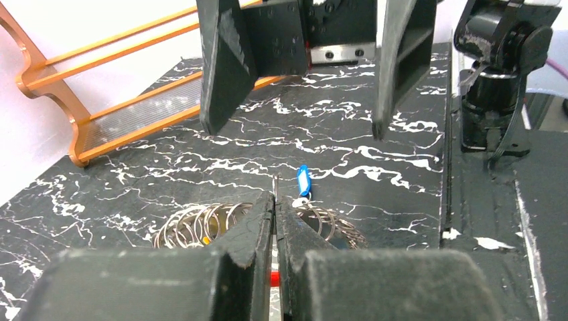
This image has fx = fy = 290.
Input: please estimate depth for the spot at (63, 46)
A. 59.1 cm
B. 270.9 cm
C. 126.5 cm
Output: A.
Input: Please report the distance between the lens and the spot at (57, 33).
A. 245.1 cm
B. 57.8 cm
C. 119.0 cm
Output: B.
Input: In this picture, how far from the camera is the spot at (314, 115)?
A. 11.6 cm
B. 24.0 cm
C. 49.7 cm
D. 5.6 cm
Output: C.
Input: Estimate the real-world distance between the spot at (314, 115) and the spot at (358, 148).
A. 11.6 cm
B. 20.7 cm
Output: A.
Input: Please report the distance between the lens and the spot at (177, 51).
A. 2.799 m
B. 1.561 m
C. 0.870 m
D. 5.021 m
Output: C.
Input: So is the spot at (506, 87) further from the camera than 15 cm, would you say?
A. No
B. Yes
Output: B.
